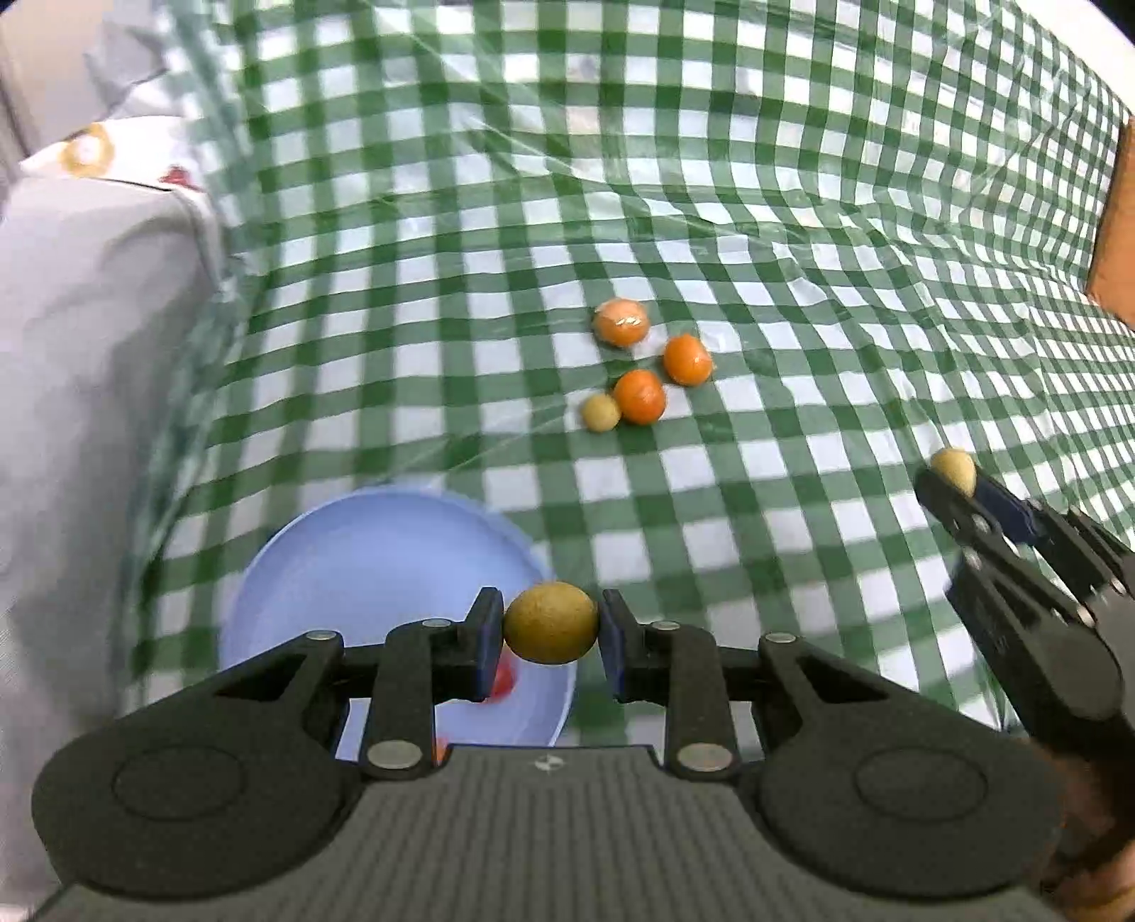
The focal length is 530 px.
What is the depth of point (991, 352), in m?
0.441
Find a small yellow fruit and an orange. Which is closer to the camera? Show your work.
Small yellow fruit: at (553, 619), depth ≈ 13.2 cm
Orange: at (640, 395), depth ≈ 35.3 cm
Compare the depths: 13.2 < 35.3
Closer to the camera: small yellow fruit
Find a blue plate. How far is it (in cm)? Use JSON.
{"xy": [380, 558], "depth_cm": 29.7}
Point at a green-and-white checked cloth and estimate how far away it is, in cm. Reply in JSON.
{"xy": [865, 196], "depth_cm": 50.8}
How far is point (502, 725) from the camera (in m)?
0.256
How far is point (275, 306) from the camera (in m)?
0.410
